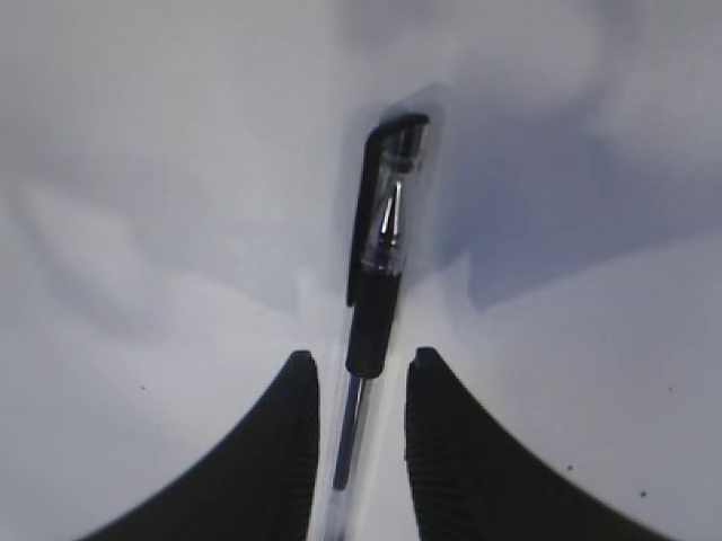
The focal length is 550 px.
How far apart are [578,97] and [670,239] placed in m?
0.039

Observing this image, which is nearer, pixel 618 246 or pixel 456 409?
pixel 456 409

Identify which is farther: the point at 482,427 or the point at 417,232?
the point at 417,232

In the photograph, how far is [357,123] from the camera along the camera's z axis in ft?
0.408

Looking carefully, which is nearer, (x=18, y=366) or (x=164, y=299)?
(x=164, y=299)

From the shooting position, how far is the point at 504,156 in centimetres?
12.2

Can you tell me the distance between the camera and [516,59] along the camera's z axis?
11.3cm

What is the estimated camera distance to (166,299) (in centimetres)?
15.7

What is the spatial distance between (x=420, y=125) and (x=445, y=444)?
0.064 meters

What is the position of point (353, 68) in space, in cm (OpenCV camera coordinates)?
(-0.2, -3.9, 11.9)

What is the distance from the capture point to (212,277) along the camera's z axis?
151 mm

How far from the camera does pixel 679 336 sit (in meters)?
0.133

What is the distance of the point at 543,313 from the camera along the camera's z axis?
0.137 metres

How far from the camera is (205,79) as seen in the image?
12.7 centimetres

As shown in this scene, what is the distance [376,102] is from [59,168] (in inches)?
3.36

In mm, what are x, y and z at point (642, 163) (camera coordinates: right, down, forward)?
(59, -18, 117)

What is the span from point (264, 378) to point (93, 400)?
6.3 centimetres

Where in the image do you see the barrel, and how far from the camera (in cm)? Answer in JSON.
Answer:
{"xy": [359, 358], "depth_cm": 14.3}
